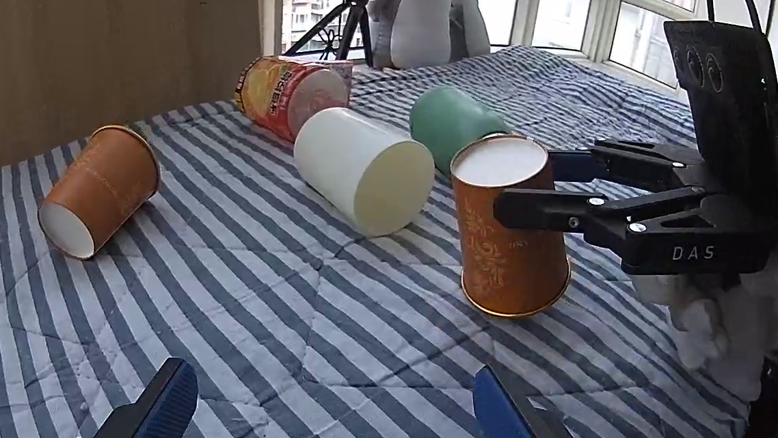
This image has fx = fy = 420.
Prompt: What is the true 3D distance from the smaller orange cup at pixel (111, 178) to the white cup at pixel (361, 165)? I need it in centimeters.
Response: 16.7

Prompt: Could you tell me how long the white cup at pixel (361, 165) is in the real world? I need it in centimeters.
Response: 10.9

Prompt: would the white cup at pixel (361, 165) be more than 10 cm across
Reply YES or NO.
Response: NO

